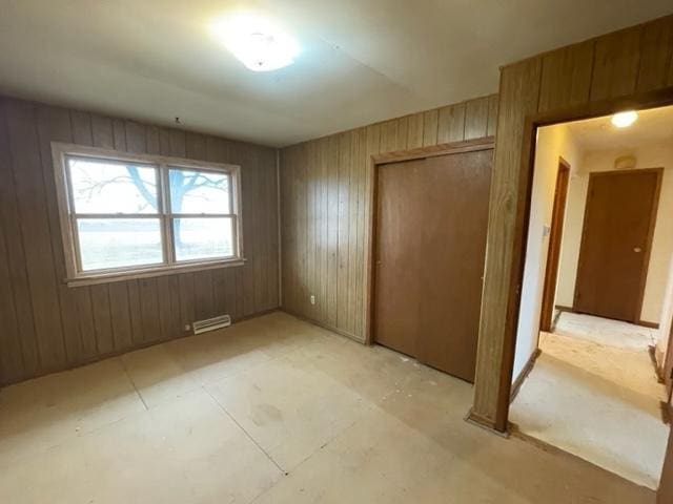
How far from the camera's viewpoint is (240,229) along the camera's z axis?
153 inches

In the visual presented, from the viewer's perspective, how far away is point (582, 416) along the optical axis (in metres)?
2.17

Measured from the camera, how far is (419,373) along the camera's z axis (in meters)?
2.74

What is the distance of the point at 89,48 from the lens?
1663 millimetres

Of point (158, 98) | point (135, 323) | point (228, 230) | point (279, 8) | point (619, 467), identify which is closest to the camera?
point (279, 8)

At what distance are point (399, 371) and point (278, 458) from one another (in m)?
1.40

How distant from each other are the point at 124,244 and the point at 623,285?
6.46 metres

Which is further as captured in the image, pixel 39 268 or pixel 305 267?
pixel 305 267

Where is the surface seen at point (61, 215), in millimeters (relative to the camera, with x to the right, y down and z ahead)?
(-2497, -329, 2615)

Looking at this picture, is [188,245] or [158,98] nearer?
[158,98]

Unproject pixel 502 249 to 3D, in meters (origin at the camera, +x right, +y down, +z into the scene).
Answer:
(1.09, -0.02, 1.89)

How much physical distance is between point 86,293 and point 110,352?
660 millimetres

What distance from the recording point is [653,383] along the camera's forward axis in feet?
8.49

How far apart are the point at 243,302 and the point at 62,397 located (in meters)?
1.98

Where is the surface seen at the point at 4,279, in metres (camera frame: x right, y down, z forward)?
(-2.77, 0.23, 2.40)

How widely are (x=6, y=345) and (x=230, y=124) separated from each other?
280 centimetres

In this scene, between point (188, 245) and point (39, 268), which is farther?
point (188, 245)

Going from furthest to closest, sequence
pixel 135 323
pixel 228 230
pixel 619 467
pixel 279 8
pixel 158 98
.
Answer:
pixel 228 230
pixel 135 323
pixel 158 98
pixel 619 467
pixel 279 8

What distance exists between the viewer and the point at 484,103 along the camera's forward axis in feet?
7.39

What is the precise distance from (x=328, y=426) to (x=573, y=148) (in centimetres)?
427

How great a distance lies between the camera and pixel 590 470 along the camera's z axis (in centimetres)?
168

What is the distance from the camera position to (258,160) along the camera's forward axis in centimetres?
398

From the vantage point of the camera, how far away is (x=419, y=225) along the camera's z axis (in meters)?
2.84
